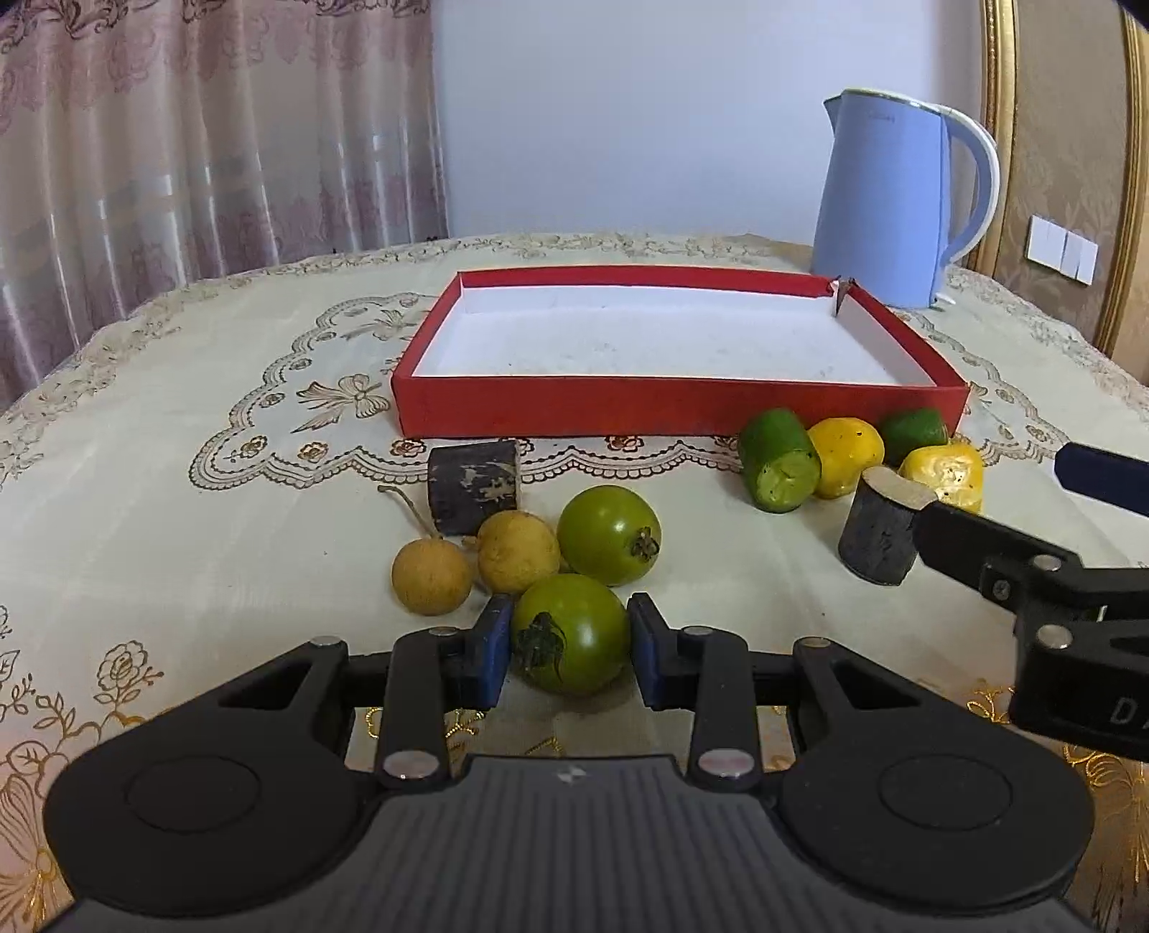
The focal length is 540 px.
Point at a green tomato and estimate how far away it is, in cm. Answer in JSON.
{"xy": [608, 530], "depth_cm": 17.0}
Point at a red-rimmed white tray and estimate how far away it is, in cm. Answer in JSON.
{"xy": [564, 351], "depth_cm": 33.3}
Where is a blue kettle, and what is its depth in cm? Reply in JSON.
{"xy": [883, 218], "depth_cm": 42.8}
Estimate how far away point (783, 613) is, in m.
0.173
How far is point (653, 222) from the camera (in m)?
1.152
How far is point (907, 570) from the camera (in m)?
0.179
